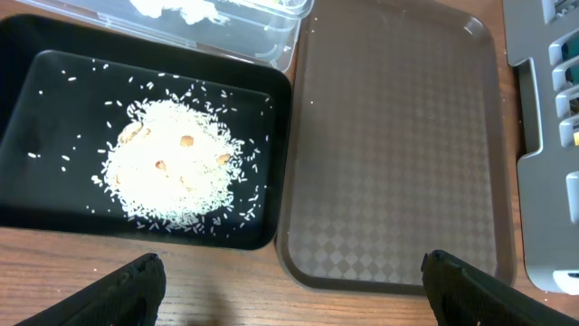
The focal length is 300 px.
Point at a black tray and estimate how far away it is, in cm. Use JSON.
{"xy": [47, 45], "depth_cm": 29.2}
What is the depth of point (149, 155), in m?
0.292
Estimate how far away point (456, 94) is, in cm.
41.5
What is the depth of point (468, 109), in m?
0.414
